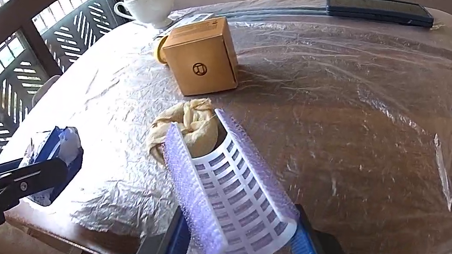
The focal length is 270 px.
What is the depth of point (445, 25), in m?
0.270
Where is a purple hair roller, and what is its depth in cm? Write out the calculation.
Pixel: (230, 188)
Endpoints: (184, 213), (266, 163)
Apparent span = sqrt((266 - 184)^2 + (213 - 163)^2) = 96 px
Real span ≈ 4.4 cm
Distance = focal length * real span / apparent span = 270 * 4.4 / 96 = 12.4 cm
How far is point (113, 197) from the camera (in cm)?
19.3
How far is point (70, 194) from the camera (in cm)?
20.5
